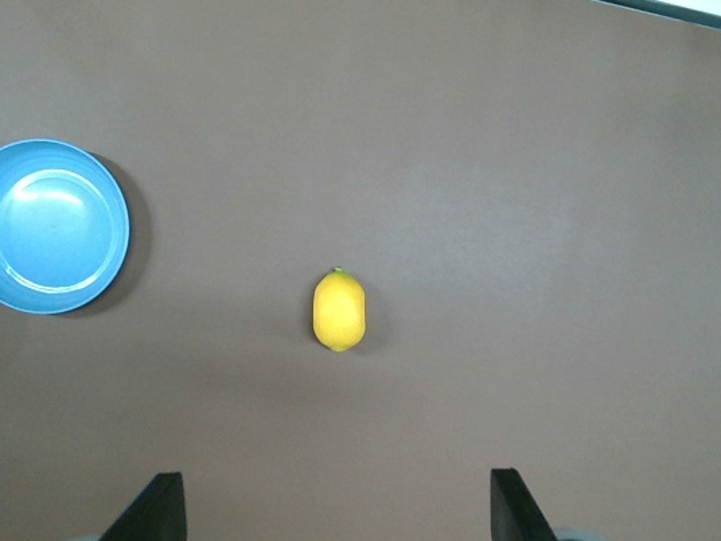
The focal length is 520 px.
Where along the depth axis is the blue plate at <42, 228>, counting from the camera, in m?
0.608 m.

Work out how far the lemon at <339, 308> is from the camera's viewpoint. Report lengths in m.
0.552 m.

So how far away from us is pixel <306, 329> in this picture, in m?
0.613 m.

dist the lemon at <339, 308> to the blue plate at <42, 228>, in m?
0.362 m.

